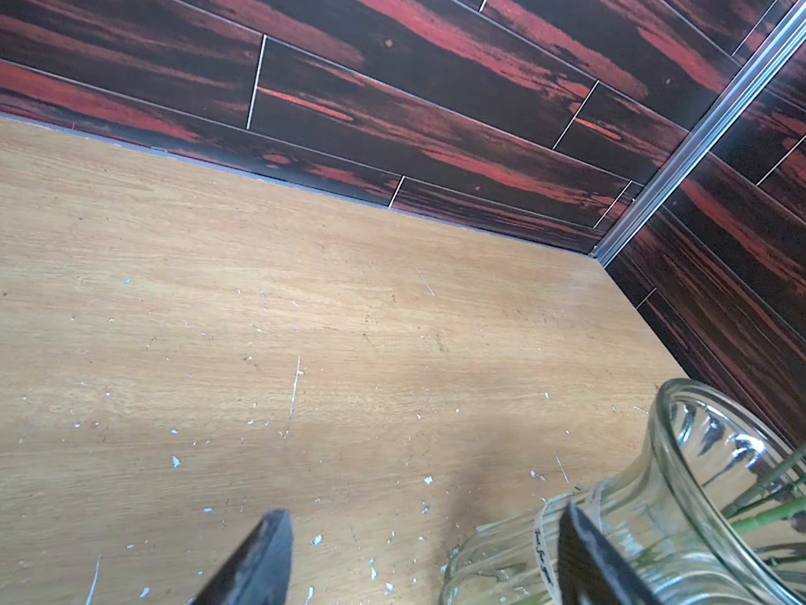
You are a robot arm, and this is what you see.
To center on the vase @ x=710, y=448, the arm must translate right.
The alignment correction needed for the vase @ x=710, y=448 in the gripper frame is 143mm to the right and 65mm down.
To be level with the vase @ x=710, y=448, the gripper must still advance 85mm.
